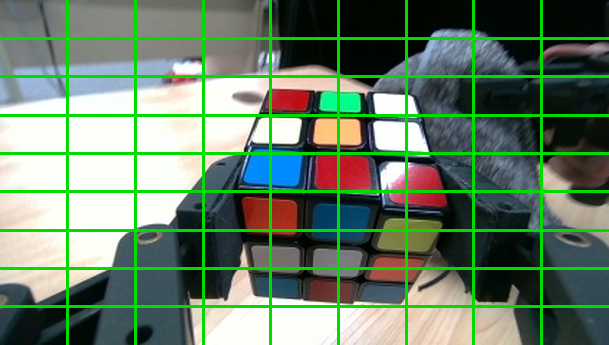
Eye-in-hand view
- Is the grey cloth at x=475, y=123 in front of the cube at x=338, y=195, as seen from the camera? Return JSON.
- {"value": false}
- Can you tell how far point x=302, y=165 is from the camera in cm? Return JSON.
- {"value_cm": 8.5}
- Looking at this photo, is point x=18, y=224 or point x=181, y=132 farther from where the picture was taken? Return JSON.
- {"value": "point x=181, y=132"}
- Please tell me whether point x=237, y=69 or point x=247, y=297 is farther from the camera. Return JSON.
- {"value": "point x=237, y=69"}
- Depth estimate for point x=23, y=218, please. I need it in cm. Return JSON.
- {"value_cm": 22.2}
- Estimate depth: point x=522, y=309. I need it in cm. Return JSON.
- {"value_cm": 6.5}
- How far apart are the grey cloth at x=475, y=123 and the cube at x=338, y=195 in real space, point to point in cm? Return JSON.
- {"value_cm": 18.6}
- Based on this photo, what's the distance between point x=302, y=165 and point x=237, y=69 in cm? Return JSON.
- {"value_cm": 196.1}
